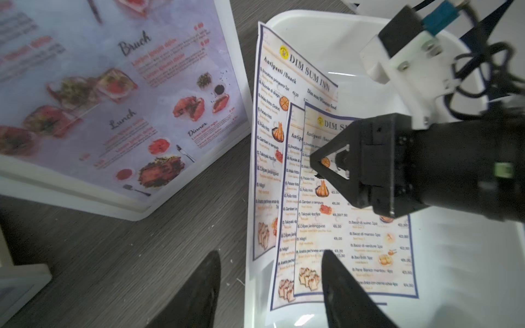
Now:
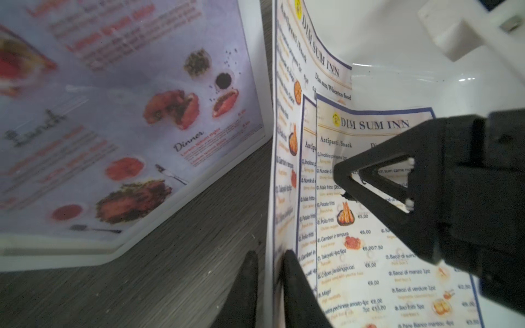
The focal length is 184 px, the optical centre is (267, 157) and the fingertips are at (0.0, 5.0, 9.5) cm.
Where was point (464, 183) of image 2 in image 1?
[366, 154]
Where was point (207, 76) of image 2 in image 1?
[209, 87]
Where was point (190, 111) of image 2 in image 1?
[199, 109]
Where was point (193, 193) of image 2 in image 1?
[199, 170]
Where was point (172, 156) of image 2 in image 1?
[186, 139]
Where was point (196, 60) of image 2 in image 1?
[203, 78]
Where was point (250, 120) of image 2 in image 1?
[238, 115]
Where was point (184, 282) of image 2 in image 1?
[194, 233]
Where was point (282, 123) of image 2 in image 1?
[263, 120]
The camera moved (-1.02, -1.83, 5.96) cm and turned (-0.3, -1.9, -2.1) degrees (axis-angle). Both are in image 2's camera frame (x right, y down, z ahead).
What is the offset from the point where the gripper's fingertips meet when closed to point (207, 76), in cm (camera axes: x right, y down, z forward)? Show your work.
Match in image 1: (209, 87)
Lens distortion: small
Corrected for the turn = (209, 87) rotated by (0.3, 1.9, 2.1) degrees = (218, 85)
Shift in x = 218 - 207 = 11 px
Pixels from centre = 218 - 267 = -49 px
Depth = (focal length * move right - pixels from centre * move ahead) / shift = (184 * (-1.02) - (-49) * 5.96) / 11 = (-187.68 - (-292.04)) / 11 = 104.36 / 11 = 9.5 cm
Right of the camera ≈ -3.1 cm
Down from the camera ≈ -3.9 cm
Offset = (right, down, depth) - fingertips = (-3.1, -3.9, 9.5) - (0.0, 5.0, 9.5) = (-3.1, -8.9, 0.0) cm
Would the fingertips close on that exact spot? no
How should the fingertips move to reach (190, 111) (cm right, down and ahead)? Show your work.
Match in image 1: (199, 109)
Lens distortion: small
Corrected for the turn = (199, 109) rotated by (0.3, 1.9, 2.1) degrees = (208, 106)
Shift in x = 208 - 190 = 18 px
Pixels from centre = 208 - 267 = -59 px
Depth = (focal length * move right - pixels from centre * move ahead) / shift = (184 * (-1.02) - (-59) * 5.96) / 18 = (-187.68 - (-351.64)) / 18 = 163.96 / 18 = 9.1 cm
Right of the camera ≈ -3.8 cm
Down from the camera ≈ -2.1 cm
Offset = (right, down, depth) - fingertips = (-3.8, -2.1, 9.1) - (0.0, 5.0, 9.5) = (-3.8, -7.1, -0.4) cm
Would the fingertips close on that exact spot? no
